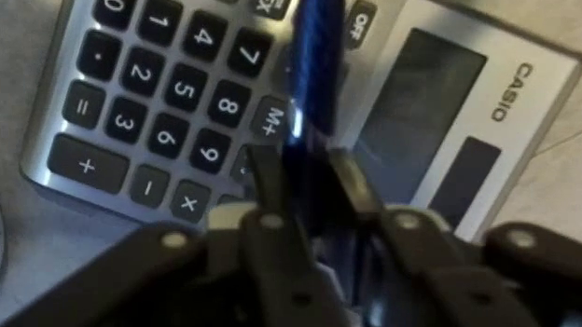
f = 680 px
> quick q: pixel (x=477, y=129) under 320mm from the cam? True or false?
true
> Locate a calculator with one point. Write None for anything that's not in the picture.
(x=187, y=88)
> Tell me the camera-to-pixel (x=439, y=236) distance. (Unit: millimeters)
130
